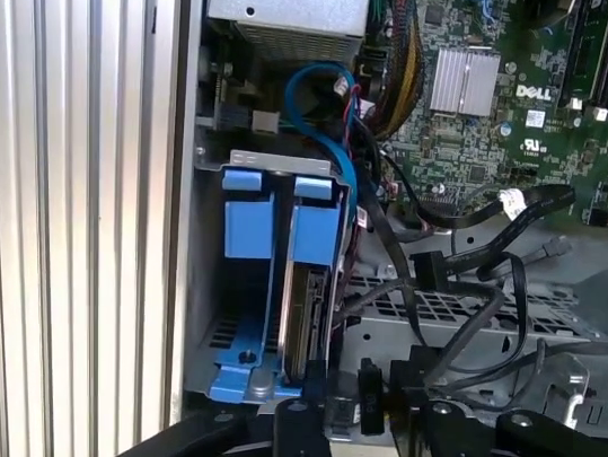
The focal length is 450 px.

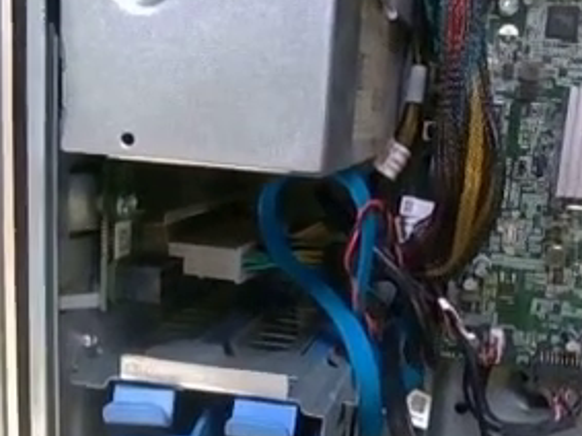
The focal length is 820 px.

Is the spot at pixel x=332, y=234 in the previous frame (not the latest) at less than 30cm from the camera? yes
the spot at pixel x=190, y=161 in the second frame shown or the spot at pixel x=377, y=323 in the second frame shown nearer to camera the spot at pixel x=190, y=161 in the second frame shown
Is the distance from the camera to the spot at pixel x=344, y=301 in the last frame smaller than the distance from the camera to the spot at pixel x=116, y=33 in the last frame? no
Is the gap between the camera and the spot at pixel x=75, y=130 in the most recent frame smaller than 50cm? yes
